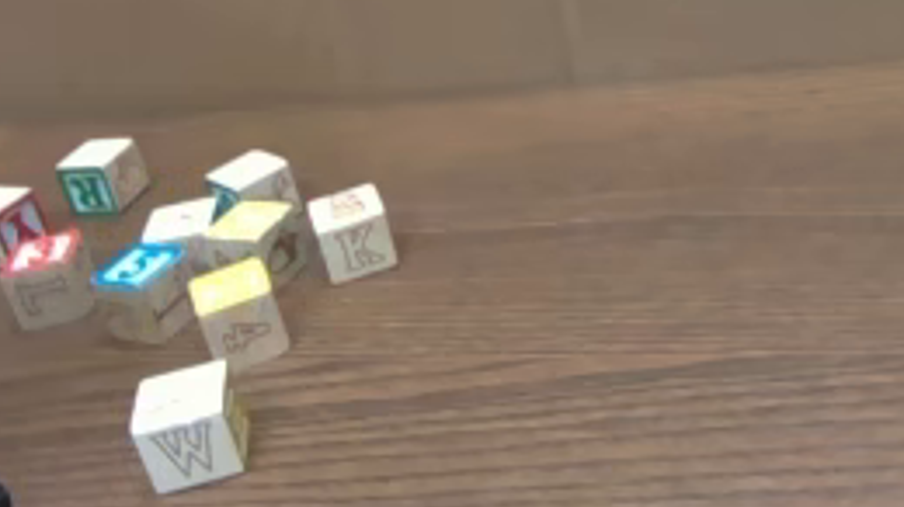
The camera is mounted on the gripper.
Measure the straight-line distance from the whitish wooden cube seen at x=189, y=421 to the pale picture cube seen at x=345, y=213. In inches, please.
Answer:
That's roughly 5.2 in.
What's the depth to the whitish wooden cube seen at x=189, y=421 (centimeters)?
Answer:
The whitish wooden cube seen at x=189, y=421 sits about 37.9 cm away.
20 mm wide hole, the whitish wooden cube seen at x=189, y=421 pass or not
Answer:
no
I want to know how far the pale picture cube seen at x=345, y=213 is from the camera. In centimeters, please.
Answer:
The depth is 49.4 cm.
